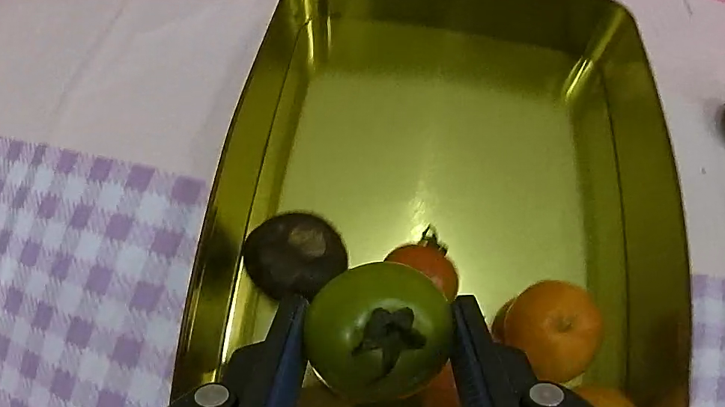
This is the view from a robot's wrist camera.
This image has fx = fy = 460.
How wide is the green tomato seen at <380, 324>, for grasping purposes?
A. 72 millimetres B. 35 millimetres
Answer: B.
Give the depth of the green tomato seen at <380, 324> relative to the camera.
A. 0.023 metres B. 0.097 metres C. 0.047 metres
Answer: B.
